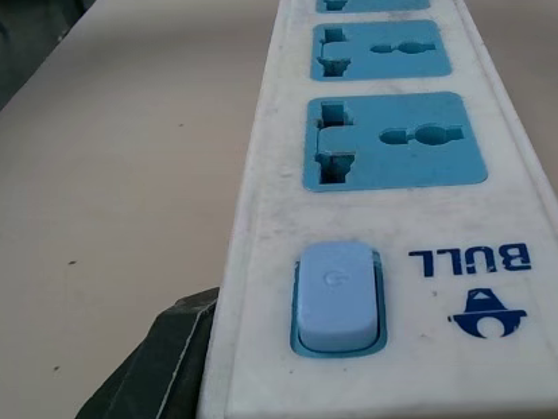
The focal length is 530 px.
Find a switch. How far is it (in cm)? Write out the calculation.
Pixel: (334, 307)
Endpoints: (297, 297), (376, 297)
Size in pixels = 376 − 297 = 79 px
Real size ≈ 1.0 cm
Depth = focal length × real size / size in pixels = 530 × 1.0 / 79 = 6.7 cm
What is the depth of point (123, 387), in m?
0.063
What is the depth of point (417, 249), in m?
0.079
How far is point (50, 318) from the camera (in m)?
0.131
